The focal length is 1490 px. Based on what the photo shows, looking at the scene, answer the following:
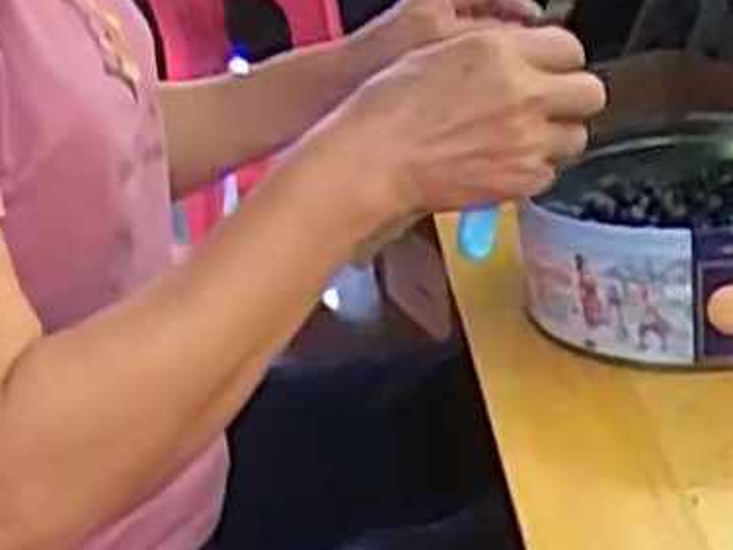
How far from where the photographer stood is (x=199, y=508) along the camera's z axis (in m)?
0.890

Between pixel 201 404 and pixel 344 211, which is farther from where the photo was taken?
pixel 344 211

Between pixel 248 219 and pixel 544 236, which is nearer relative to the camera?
pixel 248 219

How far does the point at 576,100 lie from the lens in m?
0.730

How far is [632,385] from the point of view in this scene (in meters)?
0.809

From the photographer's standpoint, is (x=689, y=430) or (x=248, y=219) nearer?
(x=248, y=219)

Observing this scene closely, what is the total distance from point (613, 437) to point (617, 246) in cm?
10.1

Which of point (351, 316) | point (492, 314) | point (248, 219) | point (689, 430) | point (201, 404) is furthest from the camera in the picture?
point (351, 316)

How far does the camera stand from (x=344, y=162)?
0.674 m

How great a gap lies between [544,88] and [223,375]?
22.8cm

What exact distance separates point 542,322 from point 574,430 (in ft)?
0.218

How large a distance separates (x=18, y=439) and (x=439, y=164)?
0.235m

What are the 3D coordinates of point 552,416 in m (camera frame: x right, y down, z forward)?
(0.103, 0.078, 0.832)

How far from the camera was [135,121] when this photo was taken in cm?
86.9

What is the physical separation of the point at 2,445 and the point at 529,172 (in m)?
0.290

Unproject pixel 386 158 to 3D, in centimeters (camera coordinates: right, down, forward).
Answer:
(0.9, -5.4, 68.6)

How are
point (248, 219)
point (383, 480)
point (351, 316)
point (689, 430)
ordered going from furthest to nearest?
point (351, 316), point (383, 480), point (689, 430), point (248, 219)

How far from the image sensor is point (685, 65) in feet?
7.098

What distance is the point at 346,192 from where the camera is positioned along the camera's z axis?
678 mm

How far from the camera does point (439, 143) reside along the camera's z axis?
0.694m

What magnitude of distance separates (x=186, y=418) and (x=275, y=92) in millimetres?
546

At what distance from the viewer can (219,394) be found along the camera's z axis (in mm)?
603

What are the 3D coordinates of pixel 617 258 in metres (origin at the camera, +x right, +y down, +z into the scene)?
(0.132, -0.009, 0.790)
